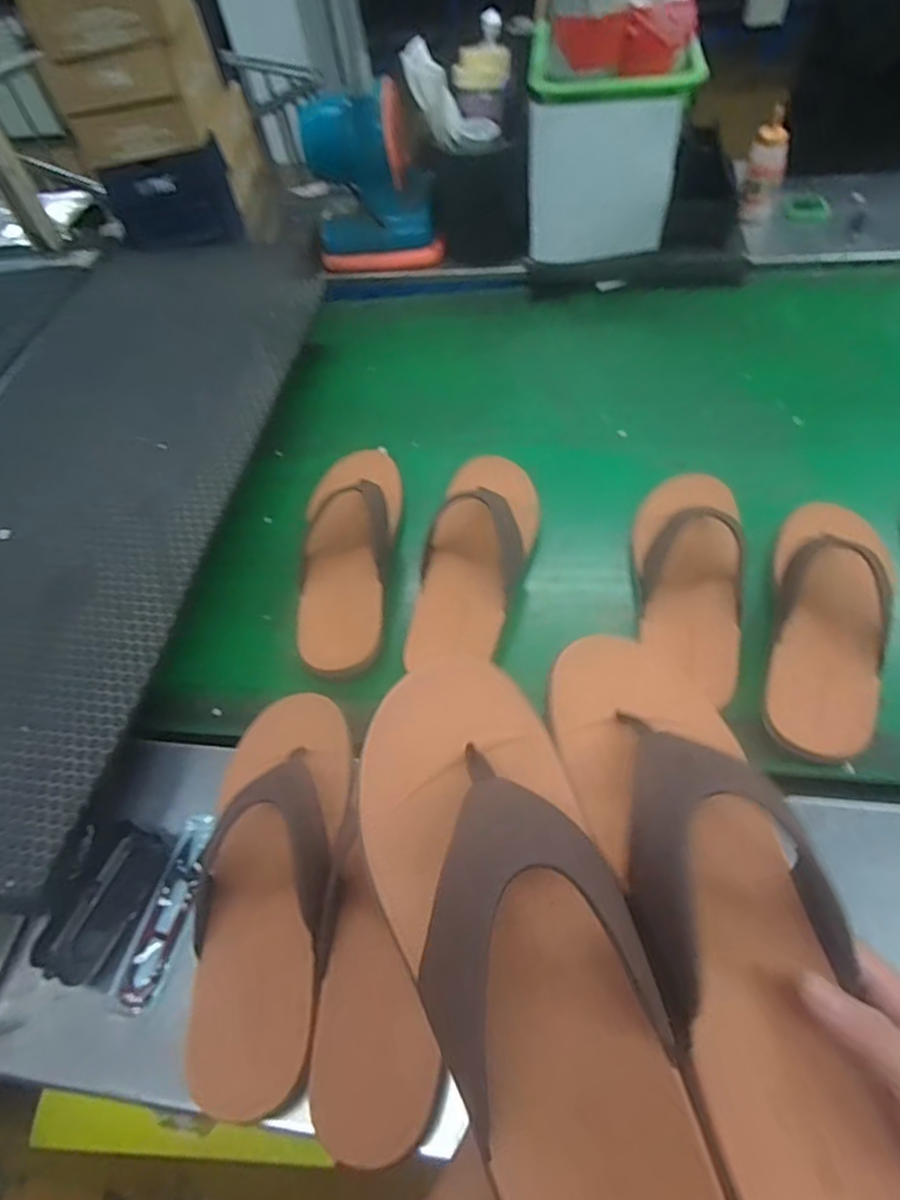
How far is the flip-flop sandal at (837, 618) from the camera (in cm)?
55.5
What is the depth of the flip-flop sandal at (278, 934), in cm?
46.8
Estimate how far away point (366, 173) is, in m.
0.884
